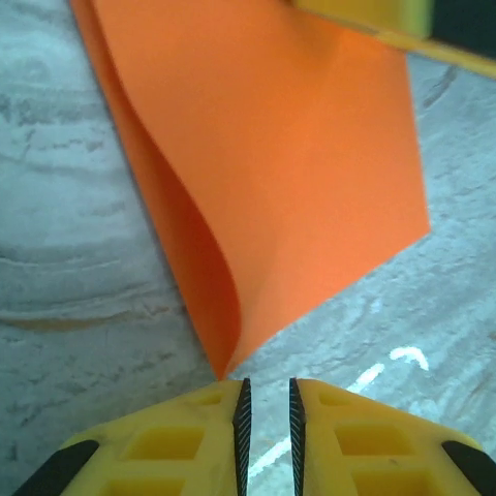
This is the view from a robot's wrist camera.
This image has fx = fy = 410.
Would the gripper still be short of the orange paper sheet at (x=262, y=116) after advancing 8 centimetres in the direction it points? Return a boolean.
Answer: false
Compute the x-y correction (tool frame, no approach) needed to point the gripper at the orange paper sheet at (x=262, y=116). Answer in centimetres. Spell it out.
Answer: zero centimetres left and six centimetres up
